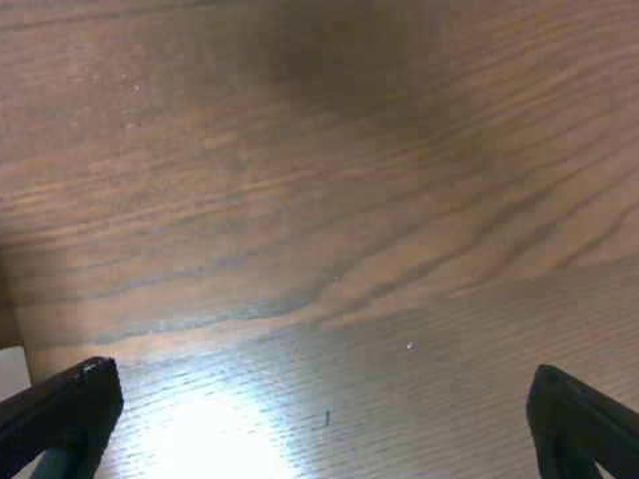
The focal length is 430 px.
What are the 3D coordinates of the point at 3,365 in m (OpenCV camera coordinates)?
(-0.167, 0.067, 0.226)

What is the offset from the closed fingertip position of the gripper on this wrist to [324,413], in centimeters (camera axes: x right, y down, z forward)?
(0.3, 6.6, 15.4)

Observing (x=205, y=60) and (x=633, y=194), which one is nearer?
(x=205, y=60)

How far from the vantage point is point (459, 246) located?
25.2 centimetres

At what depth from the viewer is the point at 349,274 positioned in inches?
9.73

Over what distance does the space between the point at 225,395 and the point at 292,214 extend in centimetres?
10.9

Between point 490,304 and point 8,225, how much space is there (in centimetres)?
27.3

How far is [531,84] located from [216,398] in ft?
0.845

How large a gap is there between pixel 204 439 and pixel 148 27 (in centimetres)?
23.0

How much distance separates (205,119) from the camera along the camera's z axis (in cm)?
23.6

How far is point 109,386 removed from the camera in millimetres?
96

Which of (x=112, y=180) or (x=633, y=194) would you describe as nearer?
(x=112, y=180)

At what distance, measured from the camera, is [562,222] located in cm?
25.7

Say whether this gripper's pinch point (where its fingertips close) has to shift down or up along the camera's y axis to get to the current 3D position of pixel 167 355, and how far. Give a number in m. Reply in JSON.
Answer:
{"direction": "down", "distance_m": 0.030}

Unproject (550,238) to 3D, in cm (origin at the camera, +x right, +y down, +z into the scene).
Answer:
(13.8, 0.0, 25.7)

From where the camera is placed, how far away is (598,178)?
25.8cm

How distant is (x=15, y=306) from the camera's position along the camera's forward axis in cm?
23.2

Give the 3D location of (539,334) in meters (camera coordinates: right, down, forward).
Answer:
(0.133, 0.057, 0.259)

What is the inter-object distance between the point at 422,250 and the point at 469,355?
0.069m

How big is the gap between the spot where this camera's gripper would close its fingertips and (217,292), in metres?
0.157

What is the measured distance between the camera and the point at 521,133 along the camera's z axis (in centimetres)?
25.3

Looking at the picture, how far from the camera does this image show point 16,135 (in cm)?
22.8

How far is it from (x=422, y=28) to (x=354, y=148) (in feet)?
0.260

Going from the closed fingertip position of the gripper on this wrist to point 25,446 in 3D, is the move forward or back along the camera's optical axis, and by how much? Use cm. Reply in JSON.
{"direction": "back", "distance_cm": 2.6}
